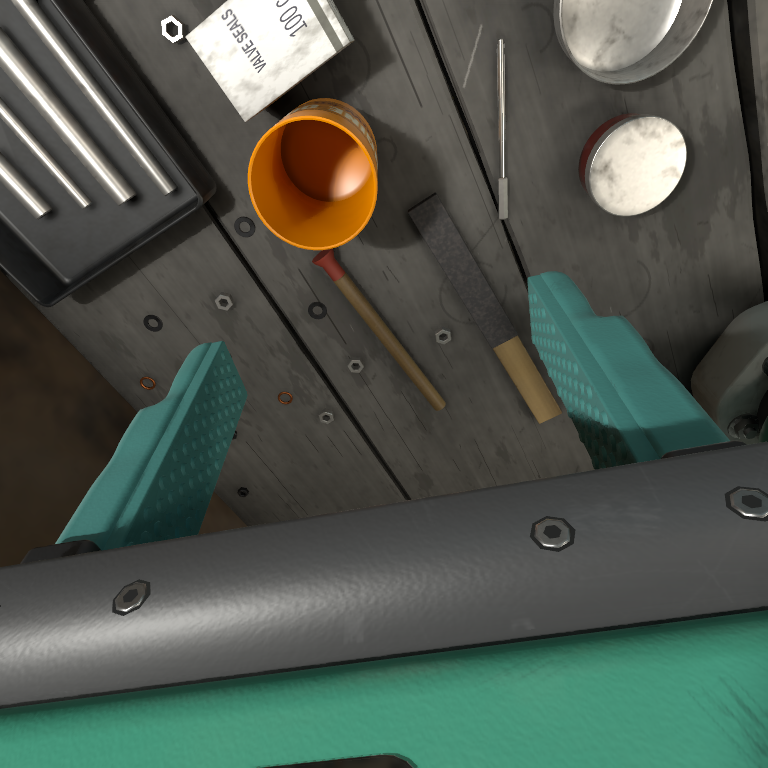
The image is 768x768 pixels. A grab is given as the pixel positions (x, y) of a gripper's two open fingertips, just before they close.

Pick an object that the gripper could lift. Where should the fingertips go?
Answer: [[247, 136], [384, 210]]

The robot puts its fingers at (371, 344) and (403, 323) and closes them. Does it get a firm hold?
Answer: Yes

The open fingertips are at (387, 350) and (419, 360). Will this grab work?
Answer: No

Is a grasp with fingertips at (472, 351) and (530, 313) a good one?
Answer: Yes

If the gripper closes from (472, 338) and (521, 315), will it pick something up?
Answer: Yes

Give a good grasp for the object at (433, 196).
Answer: [[468, 334], [519, 307]]

